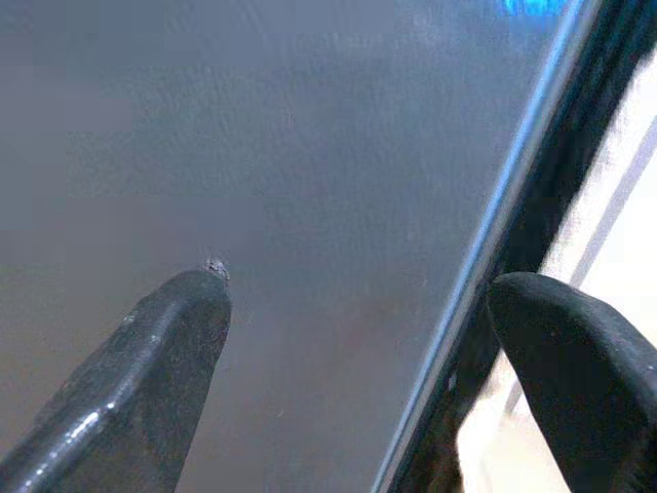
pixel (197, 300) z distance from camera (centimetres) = 8
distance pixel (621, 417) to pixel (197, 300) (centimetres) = 7
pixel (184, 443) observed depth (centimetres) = 8
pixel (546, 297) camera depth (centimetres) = 8
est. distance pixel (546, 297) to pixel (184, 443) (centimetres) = 7
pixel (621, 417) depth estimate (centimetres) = 6
